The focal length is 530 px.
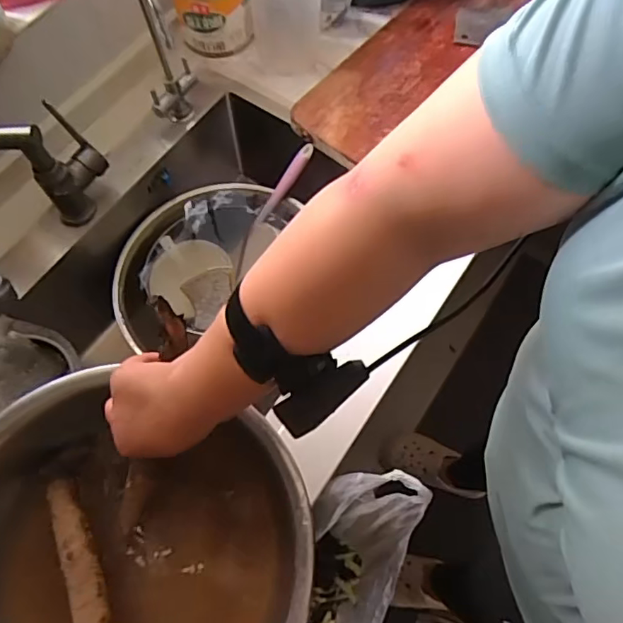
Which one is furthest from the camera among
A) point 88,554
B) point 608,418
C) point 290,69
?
point 290,69

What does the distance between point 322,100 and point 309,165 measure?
94mm

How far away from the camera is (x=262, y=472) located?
2.125 feet

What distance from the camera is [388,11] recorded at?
923 mm

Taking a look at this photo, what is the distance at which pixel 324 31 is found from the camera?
89.4 centimetres

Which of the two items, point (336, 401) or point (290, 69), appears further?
point (290, 69)

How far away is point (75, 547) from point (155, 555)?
79mm

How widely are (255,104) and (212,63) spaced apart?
0.091 m

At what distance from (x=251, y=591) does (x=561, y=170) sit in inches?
19.34

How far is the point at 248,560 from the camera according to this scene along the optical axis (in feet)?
1.819

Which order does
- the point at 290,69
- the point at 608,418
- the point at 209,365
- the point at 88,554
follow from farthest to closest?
the point at 290,69 → the point at 88,554 → the point at 209,365 → the point at 608,418

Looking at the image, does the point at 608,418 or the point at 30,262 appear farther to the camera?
the point at 30,262

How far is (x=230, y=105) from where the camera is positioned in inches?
33.90

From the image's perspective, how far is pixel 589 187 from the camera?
0.803ft

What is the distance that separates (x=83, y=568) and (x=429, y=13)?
918mm

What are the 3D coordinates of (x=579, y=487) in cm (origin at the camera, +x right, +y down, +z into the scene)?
(11.9, 7.9, 23.0)

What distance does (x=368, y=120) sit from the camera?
76.7 cm

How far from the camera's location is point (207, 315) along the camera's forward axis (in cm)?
75.7

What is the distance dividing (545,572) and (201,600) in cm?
34.9

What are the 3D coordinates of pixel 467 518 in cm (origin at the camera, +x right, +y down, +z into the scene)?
(36.6, 48.8, 122.0)

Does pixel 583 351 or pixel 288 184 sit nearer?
pixel 583 351

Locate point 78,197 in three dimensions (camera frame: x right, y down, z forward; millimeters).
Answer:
(-303, -147, 707)

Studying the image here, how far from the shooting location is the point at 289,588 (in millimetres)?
545
